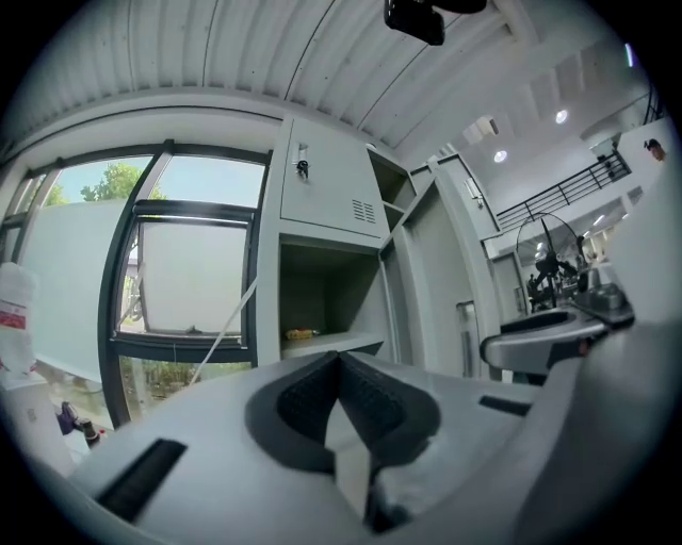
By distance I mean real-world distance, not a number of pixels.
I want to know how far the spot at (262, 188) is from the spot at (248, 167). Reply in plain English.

They're about 34.1 cm apart.

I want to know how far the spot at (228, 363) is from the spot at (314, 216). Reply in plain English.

They're about 89.7 cm apart.

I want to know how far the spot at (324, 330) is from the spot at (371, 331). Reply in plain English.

They're about 30.8 cm apart.

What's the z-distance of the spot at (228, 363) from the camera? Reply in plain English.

I'd say 69.5 cm.

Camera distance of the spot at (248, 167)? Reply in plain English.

106.6 cm or so.

